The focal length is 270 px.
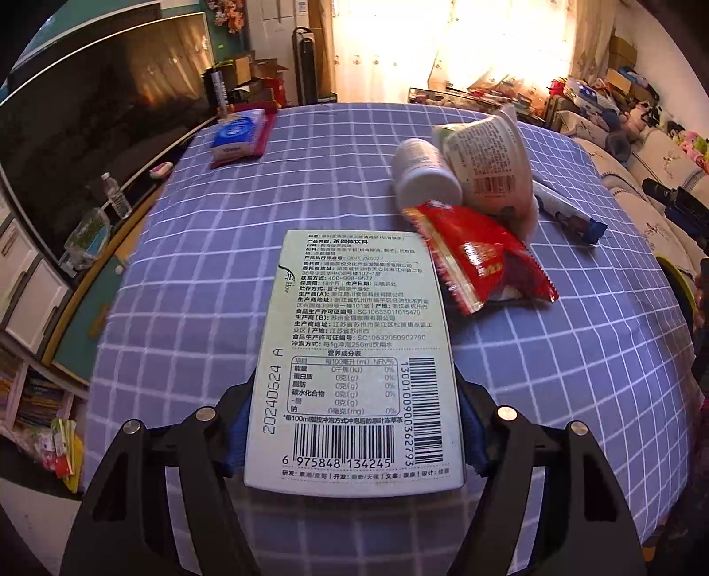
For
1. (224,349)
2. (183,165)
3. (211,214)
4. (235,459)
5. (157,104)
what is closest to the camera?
(235,459)

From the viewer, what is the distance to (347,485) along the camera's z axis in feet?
0.209

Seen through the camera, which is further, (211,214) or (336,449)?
(211,214)

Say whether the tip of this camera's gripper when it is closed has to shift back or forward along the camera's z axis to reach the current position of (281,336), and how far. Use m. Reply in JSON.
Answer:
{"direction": "back", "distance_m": 0.036}

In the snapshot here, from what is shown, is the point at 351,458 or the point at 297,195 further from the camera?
the point at 297,195

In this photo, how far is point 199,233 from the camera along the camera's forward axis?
199mm

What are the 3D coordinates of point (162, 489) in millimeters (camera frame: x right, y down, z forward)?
(-56, 58, 49)

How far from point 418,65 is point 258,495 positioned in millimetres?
2875

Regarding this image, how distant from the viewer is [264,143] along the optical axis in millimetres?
277

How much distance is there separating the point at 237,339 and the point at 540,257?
22.0cm

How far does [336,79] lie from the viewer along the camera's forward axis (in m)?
2.061

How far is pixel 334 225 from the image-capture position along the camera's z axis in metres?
0.195

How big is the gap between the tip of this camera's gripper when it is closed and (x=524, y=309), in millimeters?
113

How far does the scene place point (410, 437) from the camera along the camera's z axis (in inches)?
2.86

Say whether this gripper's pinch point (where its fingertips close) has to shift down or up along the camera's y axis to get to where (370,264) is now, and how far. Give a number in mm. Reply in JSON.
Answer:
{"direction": "up", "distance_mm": 47}

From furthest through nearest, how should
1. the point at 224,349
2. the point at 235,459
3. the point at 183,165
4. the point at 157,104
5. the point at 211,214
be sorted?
1. the point at 157,104
2. the point at 183,165
3. the point at 211,214
4. the point at 224,349
5. the point at 235,459

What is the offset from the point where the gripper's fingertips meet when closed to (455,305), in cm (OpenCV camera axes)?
(6.0, -2.7, 1.9)

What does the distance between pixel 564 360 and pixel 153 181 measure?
4.894 feet

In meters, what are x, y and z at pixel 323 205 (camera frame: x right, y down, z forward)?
(-0.023, -0.069, 0.211)

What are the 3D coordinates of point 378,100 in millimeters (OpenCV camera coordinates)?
(260, -1857, 2163)

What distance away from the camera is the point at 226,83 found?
1277 millimetres

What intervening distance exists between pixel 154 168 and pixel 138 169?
0.131 meters

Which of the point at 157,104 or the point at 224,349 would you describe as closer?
the point at 224,349

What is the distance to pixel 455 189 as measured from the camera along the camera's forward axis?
162mm

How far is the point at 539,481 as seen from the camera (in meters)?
0.091

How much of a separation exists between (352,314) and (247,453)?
0.061m

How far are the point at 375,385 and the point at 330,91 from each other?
2745 millimetres
